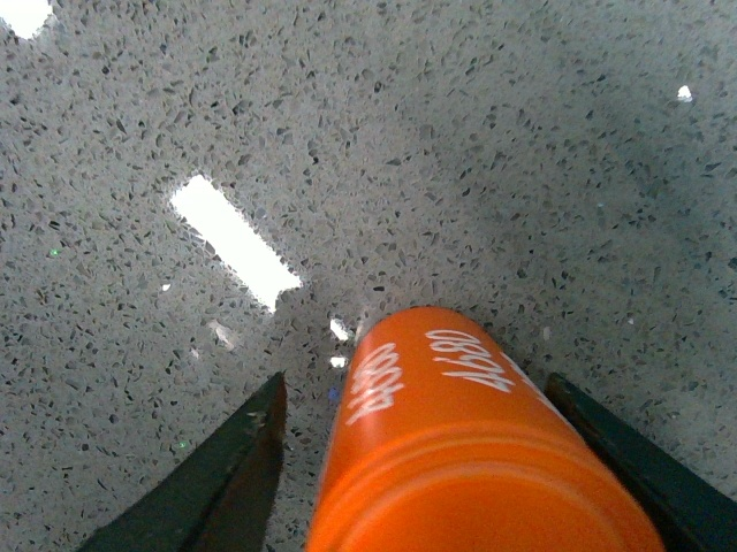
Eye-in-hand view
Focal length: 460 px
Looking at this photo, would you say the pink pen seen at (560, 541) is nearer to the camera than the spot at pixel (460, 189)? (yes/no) I can't see the pink pen here.
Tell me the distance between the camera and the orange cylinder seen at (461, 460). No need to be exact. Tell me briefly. Roughly 2 inches.
